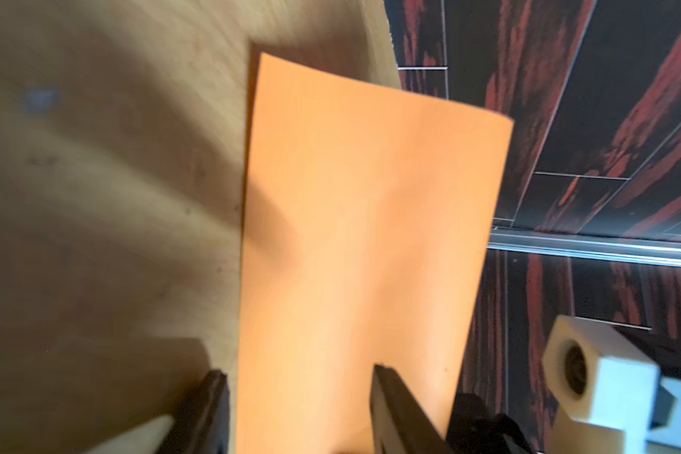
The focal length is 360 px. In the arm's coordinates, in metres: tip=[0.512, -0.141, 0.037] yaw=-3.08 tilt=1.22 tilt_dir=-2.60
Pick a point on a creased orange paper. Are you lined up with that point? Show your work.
Creased orange paper: at (373, 173)
Going straight down, the gripper lands at: (225, 369)
Offset right in the picture ≈ 0.025 m
Offset up in the picture ≈ 0.053 m
Picture right, in the arm's axes = (cos(yaw), sin(yaw)) = (cos(-3.08), sin(-3.08)) = (-0.998, -0.062)
Picture up, in the arm's axes = (-sin(yaw), cos(yaw)) = (0.062, -0.998)
Move = offset right · picture right + offset up · picture up = 0.025 · (-0.998, -0.062) + 0.053 · (0.062, -0.998) = (-0.022, -0.054) m
Goal = tip + move = (0.512, -0.141) + (-0.022, -0.054) = (0.490, -0.195) m
Length of the move = √((-0.022)² + (-0.054)²) = 0.058 m
Lined up (within 0.02 m)? 0.058 ≥ 0.02, so no
